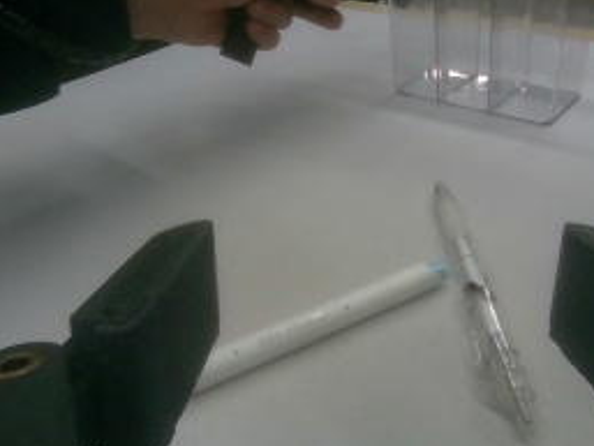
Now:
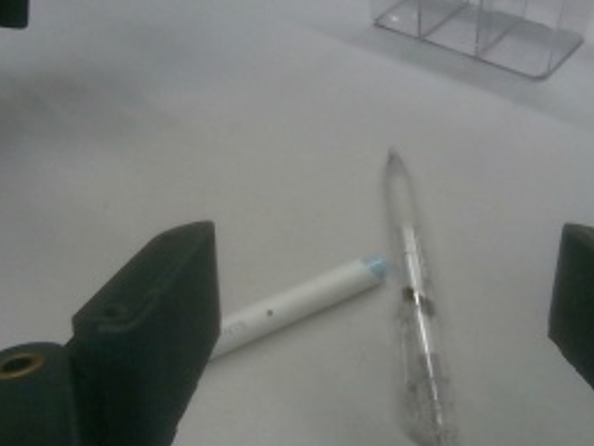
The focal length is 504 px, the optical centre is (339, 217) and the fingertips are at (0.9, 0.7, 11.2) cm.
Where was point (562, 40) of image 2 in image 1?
[561, 97]
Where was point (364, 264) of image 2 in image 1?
[427, 267]
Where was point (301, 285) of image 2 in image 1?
[372, 284]
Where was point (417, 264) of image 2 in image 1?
[475, 264]
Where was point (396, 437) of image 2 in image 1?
[471, 410]
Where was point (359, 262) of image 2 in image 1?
[422, 265]
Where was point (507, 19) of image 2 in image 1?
[512, 84]
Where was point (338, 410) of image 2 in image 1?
[417, 385]
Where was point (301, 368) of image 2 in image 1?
[379, 354]
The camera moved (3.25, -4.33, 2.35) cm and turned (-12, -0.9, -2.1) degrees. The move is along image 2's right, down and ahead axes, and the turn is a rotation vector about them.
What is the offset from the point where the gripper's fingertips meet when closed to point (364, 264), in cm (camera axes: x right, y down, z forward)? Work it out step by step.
In image 1: (427, 267)
Lens distortion: small
With the camera's turn undone = (427, 267) rotated by (12, 0.9, 2.1) degrees = (435, 164)
Shift in y = 164 − 264 = -100 px
Pixels from centre = 164 − 217 = -53 px
Depth = (focal length × move down − pixels from centre × move ahead) / shift = (504 × (-4.33) − (-53) × 2.35) / (-100) = (-2182.32 − (-124.55)) / (-100) = -2057.77 / (-100) = 20.6 cm
Right of the camera = (x − centre x) × depth / focal length = (364 − 339) × 20.6 / 504 = 1.0 cm
Down from the camera = (y − centre y) × depth / focal length = (264 − 217) × 20.6 / 504 = 1.9 cm
From the fingertips = (right, down, depth) − fingertips = (1.0, 1.9, 20.6) − (0.9, 0.7, 11.2) = (0.1, 1.2, 9.4) cm
If I closed now, would that point be between the fingertips? no
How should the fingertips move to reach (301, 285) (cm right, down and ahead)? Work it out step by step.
In image 1: (372, 284)
Lens distortion: small
With the camera's turn undone = (372, 284) rotated by (12, 0.9, 2.1) degrees = (379, 179)
Shift in y = 179 − 285 = -106 px
Pixels from centre = 179 − 217 = -38 px
Depth = (focal length × move down − pixels from centre × move ahead) / shift = (504 × (-4.33) − (-38) × 2.35) / (-106) = (-2182.32 − (-89.3)) / (-106) = -2093.02 / (-106) = 19.7 cm
Right of the camera = (x − centre x) × depth / focal length = (301 − 339) × 19.7 / 504 = -1.5 cm
Down from the camera = (y − centre y) × depth / focal length = (285 − 217) × 19.7 / 504 = 2.7 cm
From the fingertips = (right, down, depth) − fingertips = (-1.5, 2.7, 19.7) − (0.9, 0.7, 11.2) = (-2.4, 2.0, 8.5) cm
If I closed now, would that point be between the fingertips? no
